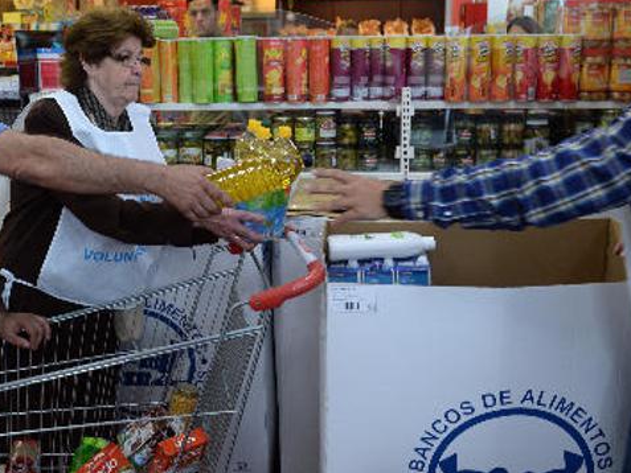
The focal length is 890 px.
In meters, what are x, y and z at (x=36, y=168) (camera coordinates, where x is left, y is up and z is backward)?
(0.56, 0.14, -1.76)

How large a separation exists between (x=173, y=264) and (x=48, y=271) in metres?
0.52

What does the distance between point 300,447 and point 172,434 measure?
38.3 inches

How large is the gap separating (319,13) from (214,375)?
19751 mm

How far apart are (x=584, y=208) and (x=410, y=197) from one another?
13.0 inches

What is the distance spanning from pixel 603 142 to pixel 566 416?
79cm

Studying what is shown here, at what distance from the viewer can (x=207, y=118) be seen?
15.0 ft

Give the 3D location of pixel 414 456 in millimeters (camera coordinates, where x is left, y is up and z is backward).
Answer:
(-246, -548, -2217)

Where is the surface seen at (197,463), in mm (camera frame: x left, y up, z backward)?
(291, -560, -2176)

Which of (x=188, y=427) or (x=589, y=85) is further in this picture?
(x=589, y=85)

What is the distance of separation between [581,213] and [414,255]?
2.21 feet

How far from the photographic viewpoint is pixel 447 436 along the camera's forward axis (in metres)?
2.20

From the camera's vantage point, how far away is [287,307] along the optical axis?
307cm

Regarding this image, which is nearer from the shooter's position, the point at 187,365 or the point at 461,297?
the point at 461,297

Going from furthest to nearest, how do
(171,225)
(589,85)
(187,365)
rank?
(589,85)
(187,365)
(171,225)

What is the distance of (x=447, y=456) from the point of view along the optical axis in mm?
2211

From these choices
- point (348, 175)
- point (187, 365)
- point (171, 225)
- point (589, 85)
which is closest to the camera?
point (348, 175)

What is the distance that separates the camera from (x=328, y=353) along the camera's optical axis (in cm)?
218

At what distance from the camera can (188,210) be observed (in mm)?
1942

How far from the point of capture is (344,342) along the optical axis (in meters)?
2.17

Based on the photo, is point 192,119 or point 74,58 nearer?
point 74,58

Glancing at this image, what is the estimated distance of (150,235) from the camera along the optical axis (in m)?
2.52

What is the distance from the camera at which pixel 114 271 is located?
2653 millimetres
